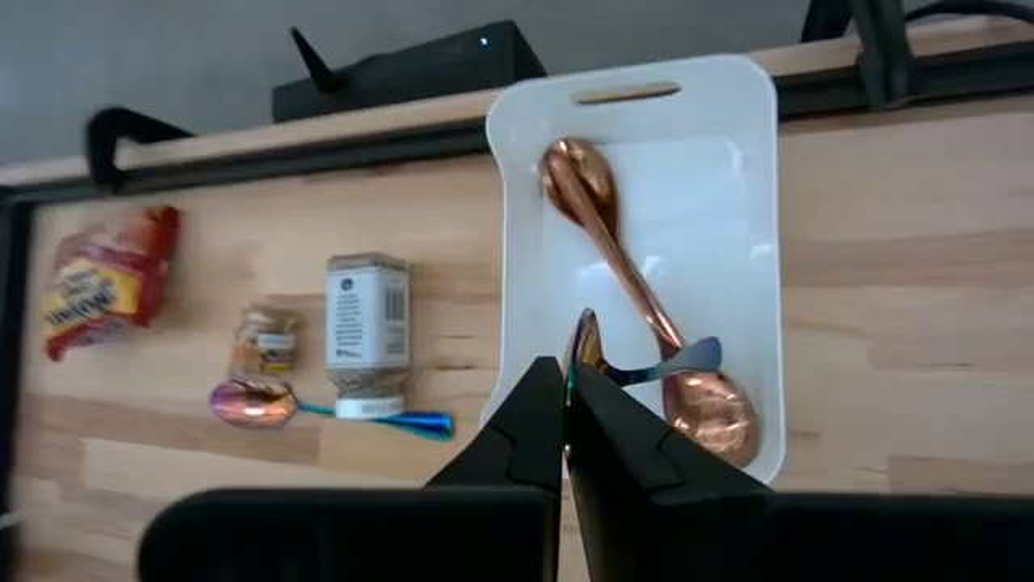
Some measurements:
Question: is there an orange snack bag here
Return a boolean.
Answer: True

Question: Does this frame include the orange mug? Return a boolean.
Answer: False

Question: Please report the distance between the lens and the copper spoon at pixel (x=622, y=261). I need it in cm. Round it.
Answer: Roughly 30 centimeters

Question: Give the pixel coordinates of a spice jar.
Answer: (x=369, y=325)

